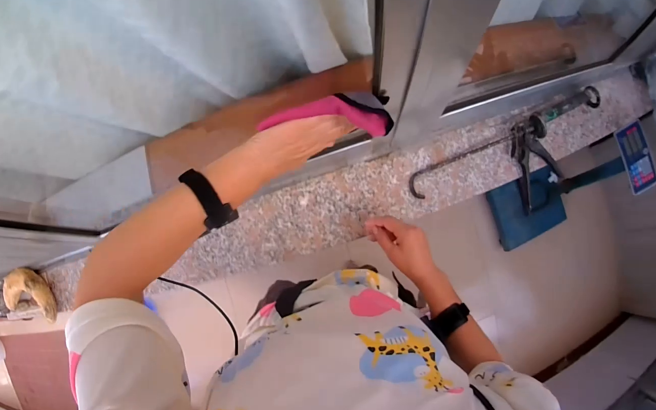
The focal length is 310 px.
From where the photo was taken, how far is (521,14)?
1.711ft

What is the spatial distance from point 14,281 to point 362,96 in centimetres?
100.9

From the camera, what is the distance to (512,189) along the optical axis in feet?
4.093

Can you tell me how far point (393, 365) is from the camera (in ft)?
0.813

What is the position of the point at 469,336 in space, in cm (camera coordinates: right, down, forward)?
(21.1, 18.7, 39.1)

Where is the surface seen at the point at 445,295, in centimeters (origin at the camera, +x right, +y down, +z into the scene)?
(18.0, 13.4, 43.4)

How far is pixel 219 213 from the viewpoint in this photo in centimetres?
31.9

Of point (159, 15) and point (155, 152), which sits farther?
point (155, 152)

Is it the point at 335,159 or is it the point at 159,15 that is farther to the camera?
the point at 335,159

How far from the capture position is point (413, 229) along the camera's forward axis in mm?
467

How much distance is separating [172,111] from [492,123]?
2.196 feet

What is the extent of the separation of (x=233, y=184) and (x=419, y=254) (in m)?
0.285

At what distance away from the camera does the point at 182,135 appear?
26.18 inches

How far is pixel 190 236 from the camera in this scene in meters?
0.293

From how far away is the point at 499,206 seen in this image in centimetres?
122.8

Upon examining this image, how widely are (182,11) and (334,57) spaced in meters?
0.273

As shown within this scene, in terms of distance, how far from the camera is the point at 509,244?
4.089 ft

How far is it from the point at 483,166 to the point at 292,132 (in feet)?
1.333

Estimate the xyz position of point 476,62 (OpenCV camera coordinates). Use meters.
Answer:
(0.334, -0.298, 0.573)

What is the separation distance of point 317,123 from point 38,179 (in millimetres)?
718
